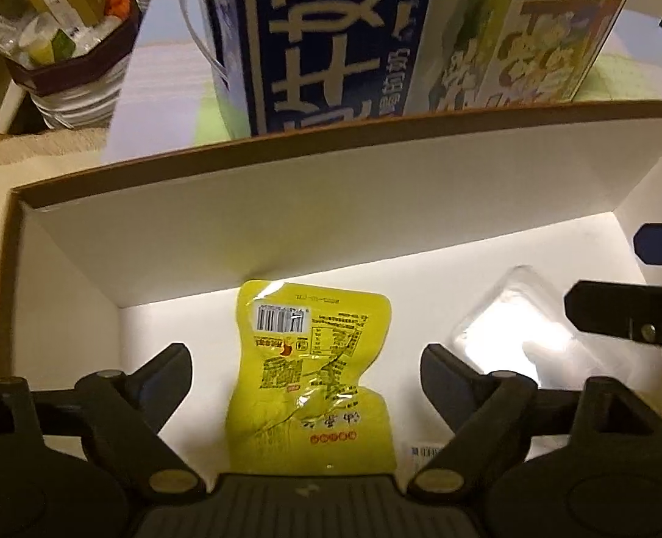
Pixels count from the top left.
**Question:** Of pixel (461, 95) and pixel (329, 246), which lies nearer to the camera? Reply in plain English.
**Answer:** Should be pixel (329, 246).

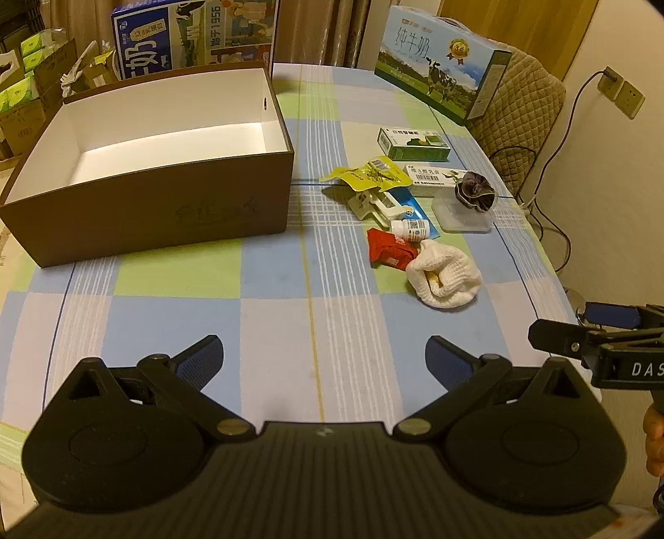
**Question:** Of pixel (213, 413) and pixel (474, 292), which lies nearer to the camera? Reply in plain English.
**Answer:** Should be pixel (213, 413).

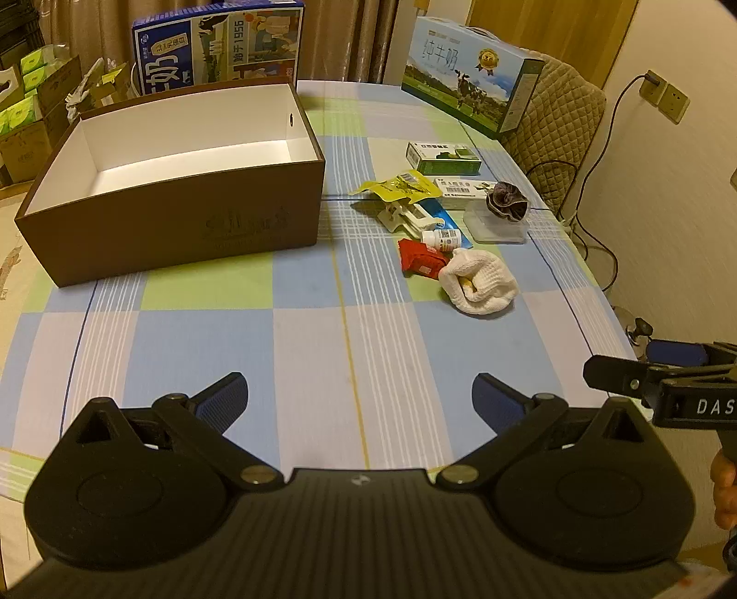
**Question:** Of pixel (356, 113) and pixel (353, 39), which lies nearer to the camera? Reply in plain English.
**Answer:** Should be pixel (356, 113).

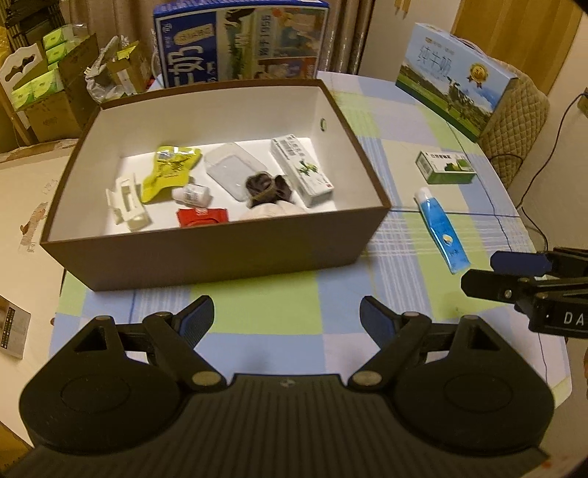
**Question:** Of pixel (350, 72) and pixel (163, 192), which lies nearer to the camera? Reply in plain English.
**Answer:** Should be pixel (163, 192).

